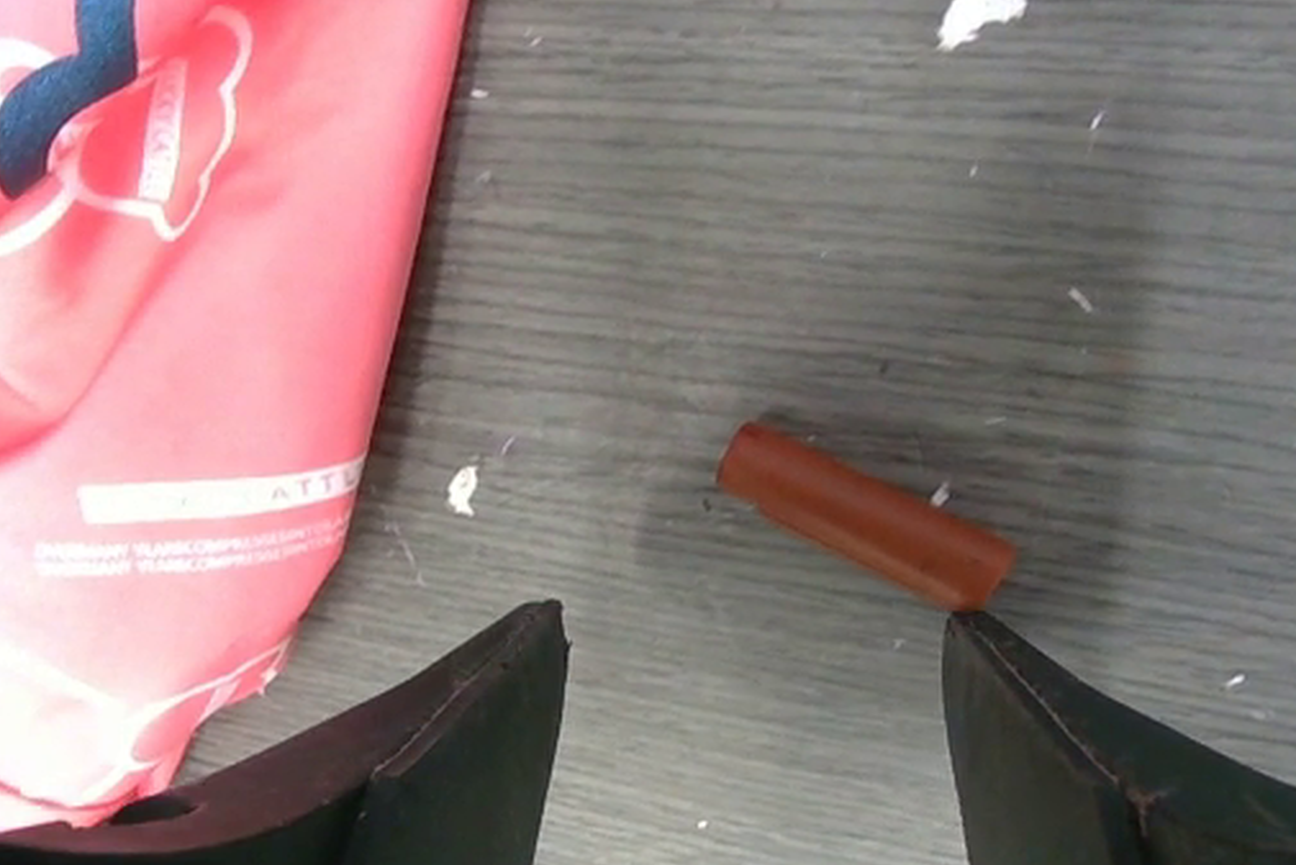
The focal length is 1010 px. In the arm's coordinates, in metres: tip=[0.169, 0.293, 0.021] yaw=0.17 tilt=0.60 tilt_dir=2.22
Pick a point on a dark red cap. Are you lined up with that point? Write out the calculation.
Dark red cap: at (866, 514)
Going straight down, the gripper lands at: (774, 599)
Gap right in the picture ≈ 0.016 m
Gap up in the picture ≈ 0.018 m
Picture right, in the arm's axes = (cos(yaw), sin(yaw)) = (cos(0.17), sin(0.17)) = (0.986, 0.169)
Picture up, in the arm's axes = (-sin(yaw), cos(yaw)) = (-0.169, 0.986)
Move = gap right · picture right + gap up · picture up = 0.016 · (0.986, 0.169) + 0.018 · (-0.169, 0.986) = (0.013, 0.020) m
Target = tip + move = (0.169, 0.293) + (0.013, 0.020) = (0.182, 0.313) m
Distance to move = √(0.013² + 0.020²) = 0.024 m
Lined up (within 0.02 m)? 0.024 ≥ 0.02, so no
